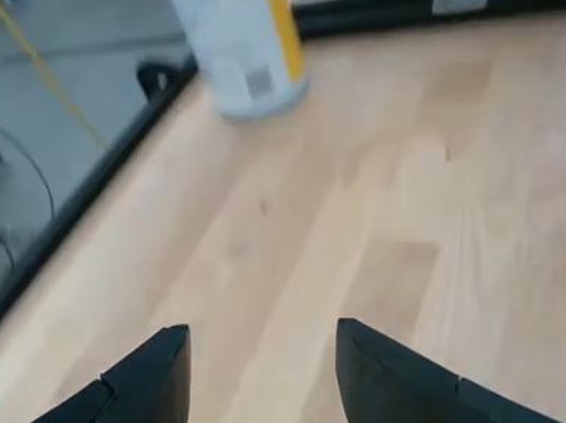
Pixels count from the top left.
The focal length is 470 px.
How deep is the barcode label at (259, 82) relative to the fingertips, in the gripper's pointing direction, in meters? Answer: ~0.39 m
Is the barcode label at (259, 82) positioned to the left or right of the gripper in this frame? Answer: right
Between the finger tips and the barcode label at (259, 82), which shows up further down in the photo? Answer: the finger tips
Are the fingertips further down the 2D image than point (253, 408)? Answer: no
